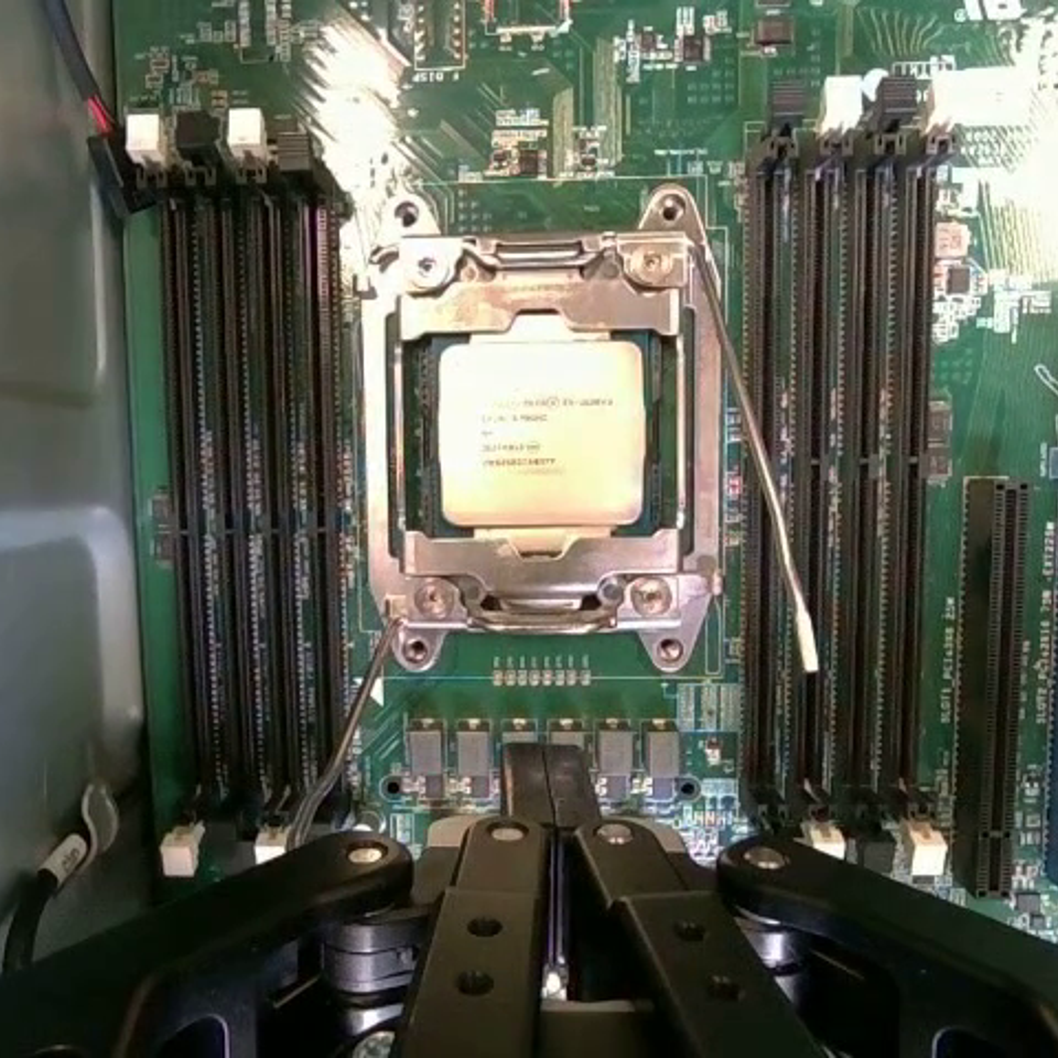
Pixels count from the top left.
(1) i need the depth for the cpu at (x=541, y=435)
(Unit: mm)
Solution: 180 mm, roughly.
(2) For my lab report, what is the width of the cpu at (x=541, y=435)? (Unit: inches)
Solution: 1.7 in
